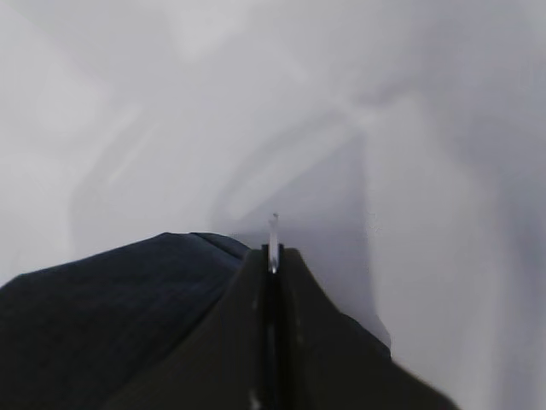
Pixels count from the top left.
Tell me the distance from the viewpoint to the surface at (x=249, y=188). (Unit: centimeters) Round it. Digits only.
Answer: 27
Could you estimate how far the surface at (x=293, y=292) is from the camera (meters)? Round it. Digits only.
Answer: 0.09
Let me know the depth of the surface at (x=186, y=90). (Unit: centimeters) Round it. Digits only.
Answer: 30
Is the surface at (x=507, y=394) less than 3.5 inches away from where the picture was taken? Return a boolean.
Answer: false
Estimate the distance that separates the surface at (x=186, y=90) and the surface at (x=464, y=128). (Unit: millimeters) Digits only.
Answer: 184
